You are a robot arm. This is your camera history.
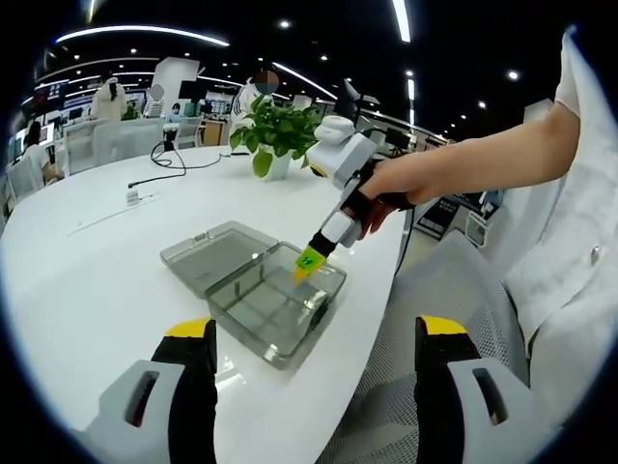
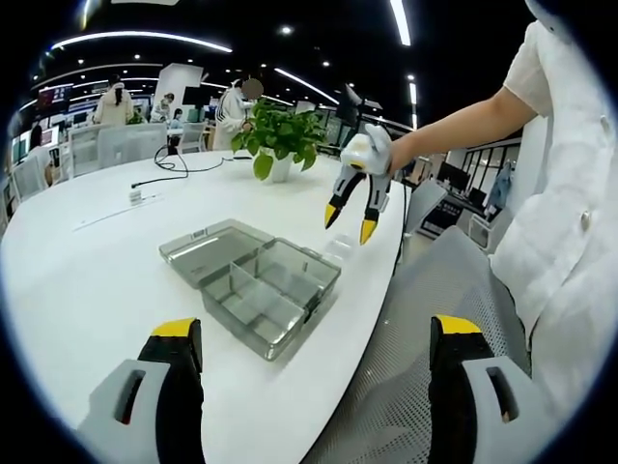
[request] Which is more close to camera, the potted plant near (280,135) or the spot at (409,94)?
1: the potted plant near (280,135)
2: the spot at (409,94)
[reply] 1
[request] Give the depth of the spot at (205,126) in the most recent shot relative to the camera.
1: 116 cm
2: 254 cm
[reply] 2
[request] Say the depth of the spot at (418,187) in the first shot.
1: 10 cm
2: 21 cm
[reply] 2
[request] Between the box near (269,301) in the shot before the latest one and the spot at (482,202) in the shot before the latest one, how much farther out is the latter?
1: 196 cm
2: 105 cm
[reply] 1
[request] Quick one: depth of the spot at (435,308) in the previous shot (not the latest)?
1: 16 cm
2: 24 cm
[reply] 2
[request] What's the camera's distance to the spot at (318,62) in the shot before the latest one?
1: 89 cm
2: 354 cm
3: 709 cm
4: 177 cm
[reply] 2
